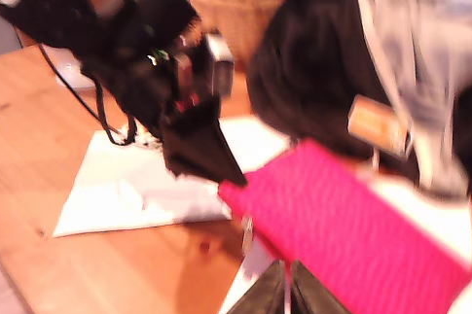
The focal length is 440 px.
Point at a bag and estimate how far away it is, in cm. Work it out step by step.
Position in the image: (351, 238)
Edge pixels: (258, 170), (447, 312)
Size in pixels = sqrt((447 - 258)^2 + (312 - 170)^2) = 236 px
Real size: about 20.2 cm
Depth = focal length * real size / size in pixels = 440 * 20.2 / 236 = 37.7 cm
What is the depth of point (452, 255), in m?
0.370
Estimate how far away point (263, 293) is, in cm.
10.7
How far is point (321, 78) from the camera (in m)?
0.650
